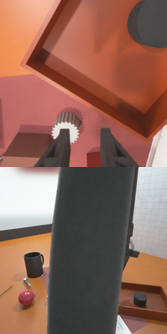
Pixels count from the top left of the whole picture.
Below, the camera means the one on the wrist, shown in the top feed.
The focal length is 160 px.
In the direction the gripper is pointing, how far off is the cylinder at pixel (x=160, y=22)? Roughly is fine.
69 mm

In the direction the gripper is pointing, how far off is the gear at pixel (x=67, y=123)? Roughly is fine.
80 mm

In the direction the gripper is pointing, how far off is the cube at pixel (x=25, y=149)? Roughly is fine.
72 mm

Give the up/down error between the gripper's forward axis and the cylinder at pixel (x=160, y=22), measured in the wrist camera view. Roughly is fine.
60 mm up

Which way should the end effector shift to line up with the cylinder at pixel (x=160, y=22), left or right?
right

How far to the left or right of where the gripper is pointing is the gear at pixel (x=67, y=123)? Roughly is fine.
18 mm to the left

